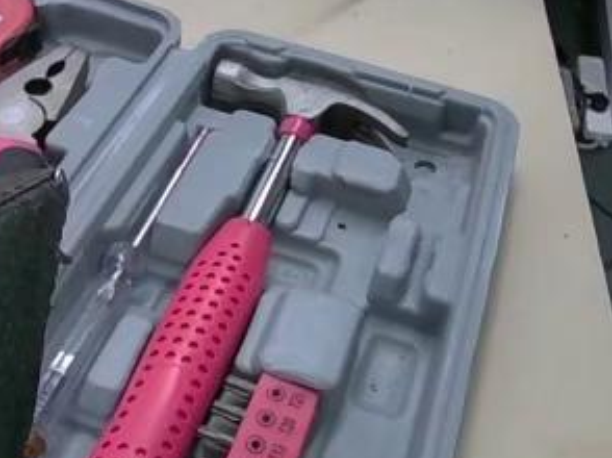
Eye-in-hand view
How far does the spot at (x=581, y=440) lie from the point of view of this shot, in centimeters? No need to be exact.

Roughly 22 cm from the viewpoint.

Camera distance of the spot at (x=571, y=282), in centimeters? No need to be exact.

Maybe 27 cm.

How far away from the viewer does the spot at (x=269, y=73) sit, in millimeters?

Looks like 297 mm.

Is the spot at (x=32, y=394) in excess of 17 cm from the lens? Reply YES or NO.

NO

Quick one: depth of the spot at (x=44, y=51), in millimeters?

Roughly 304 mm from the viewpoint.

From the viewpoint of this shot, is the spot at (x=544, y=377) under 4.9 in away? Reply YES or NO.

NO

